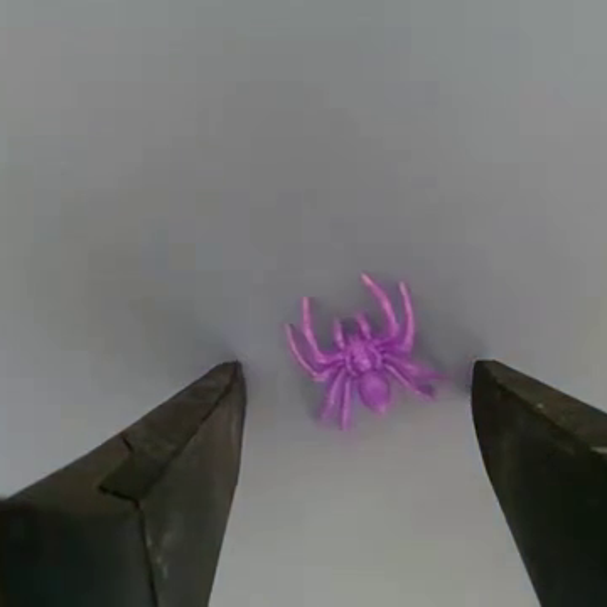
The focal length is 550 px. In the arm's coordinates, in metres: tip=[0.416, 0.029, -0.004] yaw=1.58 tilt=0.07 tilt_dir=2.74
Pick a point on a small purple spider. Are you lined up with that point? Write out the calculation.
Small purple spider: pixel (368, 359)
Spot straight below the gripper: (354, 396)
Offset right in the image: about 0.002 m
Offset up in the image: about 0.008 m
Image right, in the arm's axes = (cos(yaw), sin(yaw)) = (cos(1.58), sin(1.58)) = (-0.009, 1.000)
Image up, in the arm's axes = (-sin(yaw), cos(yaw)) = (-1.000, -0.009)
Move = offset right * image right + offset up * image up = 0.002 * (-0.009, 1.000) + 0.008 * (-1.000, -0.009) = (-0.008, 0.002) m
Goal = tip + move = (0.416, 0.029) + (-0.008, 0.002) = (0.408, 0.031) m
Distance to move = sqrt((-0.008)^2 + 0.002^2) = 0.008 m
Lined up (within 0.02 m)? 0.008 < 0.02, so yes
